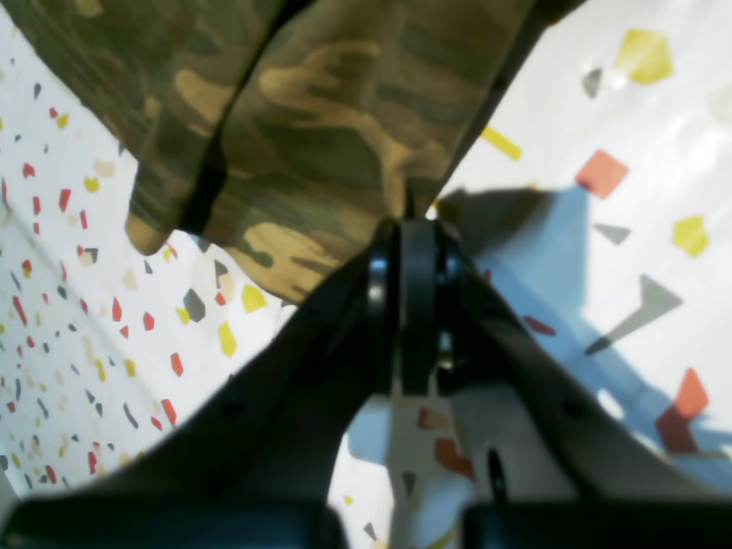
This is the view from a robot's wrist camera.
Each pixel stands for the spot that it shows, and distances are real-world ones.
Euclidean the spot at (x=287, y=222)–the spot at (x=653, y=50): 10.9 cm
the spot at (x=171, y=263) depth: 18.4 cm
range to the spot at (x=351, y=223): 12.5 cm
depth of the spot at (x=653, y=50): 8.0 cm
the spot at (x=114, y=403) compared to the spot at (x=688, y=59), nearer: the spot at (x=688, y=59)
depth reading for the spot at (x=436, y=158): 10.4 cm
